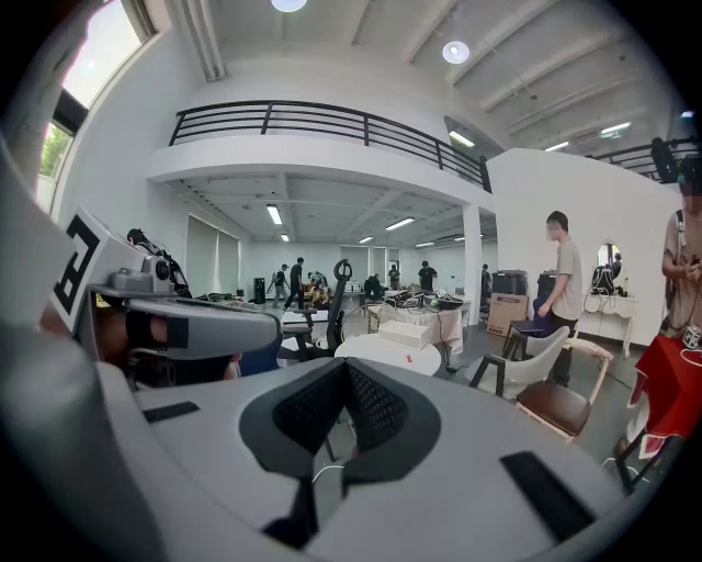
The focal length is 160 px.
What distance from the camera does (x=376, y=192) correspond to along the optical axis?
9.976 feet

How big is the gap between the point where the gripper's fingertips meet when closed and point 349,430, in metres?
1.243

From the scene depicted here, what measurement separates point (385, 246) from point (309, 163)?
4.102 meters

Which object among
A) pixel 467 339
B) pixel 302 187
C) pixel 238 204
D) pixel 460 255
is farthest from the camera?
pixel 460 255

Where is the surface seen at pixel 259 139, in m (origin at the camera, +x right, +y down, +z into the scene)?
(-1.129, -1.782, 1.589)

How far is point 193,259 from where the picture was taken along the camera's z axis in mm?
3005

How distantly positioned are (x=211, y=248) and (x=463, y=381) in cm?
579.7

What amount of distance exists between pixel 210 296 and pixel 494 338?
523.7 cm

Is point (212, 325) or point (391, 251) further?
point (391, 251)

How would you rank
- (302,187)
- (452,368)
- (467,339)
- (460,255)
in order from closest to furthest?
(452,368) < (467,339) < (302,187) < (460,255)

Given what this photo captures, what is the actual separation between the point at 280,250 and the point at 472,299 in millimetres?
5557

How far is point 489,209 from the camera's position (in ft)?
9.068

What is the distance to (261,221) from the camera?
4.541 m

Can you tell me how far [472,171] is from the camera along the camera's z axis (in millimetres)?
2833

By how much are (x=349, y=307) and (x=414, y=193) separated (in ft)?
10.881

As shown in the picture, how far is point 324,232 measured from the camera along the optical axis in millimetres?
5110

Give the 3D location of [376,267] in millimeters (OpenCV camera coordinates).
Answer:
(983, -425, 5603)

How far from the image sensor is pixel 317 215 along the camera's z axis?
436.6 cm

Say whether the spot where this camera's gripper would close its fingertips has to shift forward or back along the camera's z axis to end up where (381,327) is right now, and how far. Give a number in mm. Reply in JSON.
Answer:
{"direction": "forward", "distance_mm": 789}

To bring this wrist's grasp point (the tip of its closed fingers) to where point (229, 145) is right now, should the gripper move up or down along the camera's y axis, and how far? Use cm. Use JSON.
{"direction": "up", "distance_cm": 176.3}

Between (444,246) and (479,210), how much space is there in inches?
103.43

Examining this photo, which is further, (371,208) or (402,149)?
(371,208)

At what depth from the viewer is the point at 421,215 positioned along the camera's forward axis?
3914 millimetres

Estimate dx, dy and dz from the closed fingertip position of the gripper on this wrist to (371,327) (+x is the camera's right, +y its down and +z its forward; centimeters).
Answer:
(36.0, 67.7, 234.3)

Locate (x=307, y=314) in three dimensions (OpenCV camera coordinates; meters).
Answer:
(-0.419, 0.362, 1.673)

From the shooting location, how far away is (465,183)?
251.6cm

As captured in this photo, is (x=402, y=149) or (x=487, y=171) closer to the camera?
(x=402, y=149)
